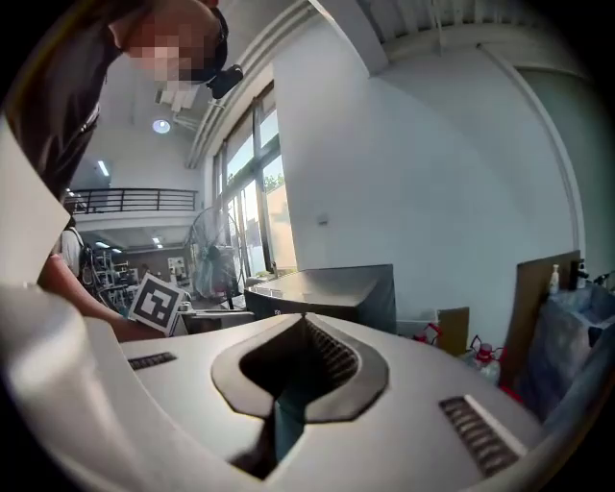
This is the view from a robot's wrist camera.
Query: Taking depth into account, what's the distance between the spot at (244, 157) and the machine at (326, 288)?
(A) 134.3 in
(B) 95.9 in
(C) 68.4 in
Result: A
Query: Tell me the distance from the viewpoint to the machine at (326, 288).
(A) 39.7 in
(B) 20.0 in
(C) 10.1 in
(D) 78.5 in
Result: B
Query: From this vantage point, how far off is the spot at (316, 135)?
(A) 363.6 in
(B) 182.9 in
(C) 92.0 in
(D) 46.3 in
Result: D
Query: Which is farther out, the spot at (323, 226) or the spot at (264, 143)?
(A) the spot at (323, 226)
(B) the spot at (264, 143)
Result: B
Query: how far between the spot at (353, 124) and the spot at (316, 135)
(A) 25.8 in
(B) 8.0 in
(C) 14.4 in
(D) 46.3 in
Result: C
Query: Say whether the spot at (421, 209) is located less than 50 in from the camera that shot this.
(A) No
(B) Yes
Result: B
